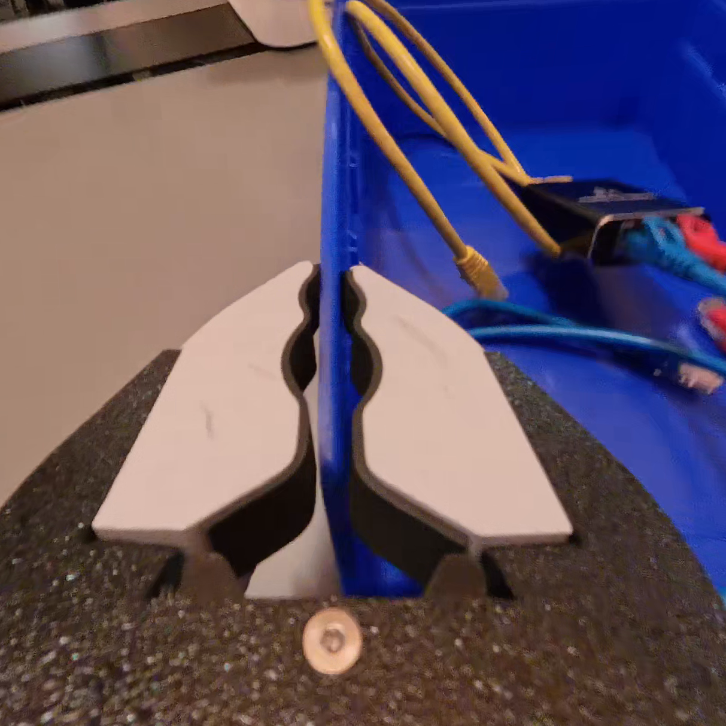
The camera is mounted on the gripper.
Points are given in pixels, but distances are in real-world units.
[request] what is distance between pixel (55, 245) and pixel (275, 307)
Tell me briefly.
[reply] ~24.1cm
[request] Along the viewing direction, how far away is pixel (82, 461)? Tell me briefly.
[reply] It's roughly 7.2cm from the lens.
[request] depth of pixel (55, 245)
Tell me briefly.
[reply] I'd say 27.0cm.
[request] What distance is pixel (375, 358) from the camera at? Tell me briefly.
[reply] Around 9.4cm.
